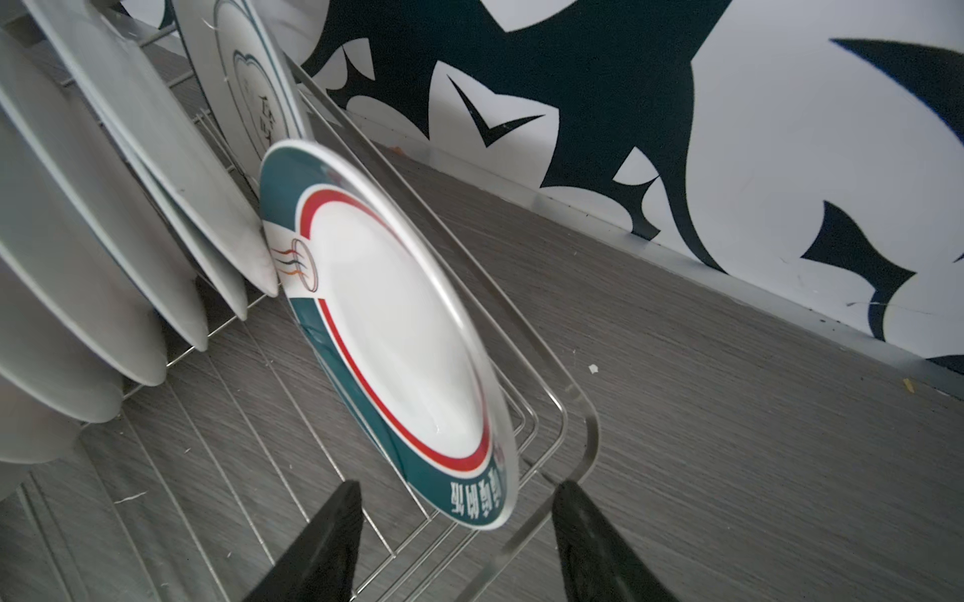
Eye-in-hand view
What's the straight-line gap from fingertip to the small plate at (226, 73)?
approx 28.6 centimeters

